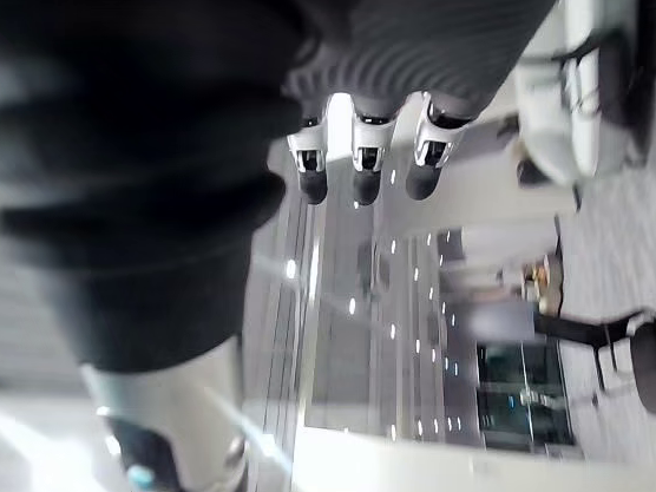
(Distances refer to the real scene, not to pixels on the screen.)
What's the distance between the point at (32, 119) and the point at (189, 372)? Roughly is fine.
5 cm

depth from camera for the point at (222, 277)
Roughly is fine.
6 cm

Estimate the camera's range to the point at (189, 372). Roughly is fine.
7 cm

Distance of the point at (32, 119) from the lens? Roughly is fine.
4 cm

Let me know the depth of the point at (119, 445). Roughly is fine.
7 cm

